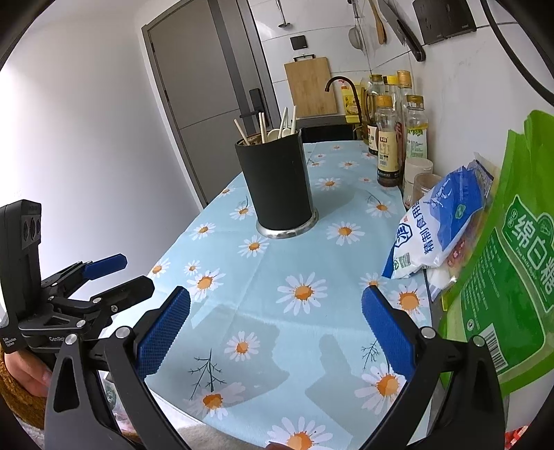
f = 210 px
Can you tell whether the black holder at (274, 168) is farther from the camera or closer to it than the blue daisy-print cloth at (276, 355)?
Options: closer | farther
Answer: farther
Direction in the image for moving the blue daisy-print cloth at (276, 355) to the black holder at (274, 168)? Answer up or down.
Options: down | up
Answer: up
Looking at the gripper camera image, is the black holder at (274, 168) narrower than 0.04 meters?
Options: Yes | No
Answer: No
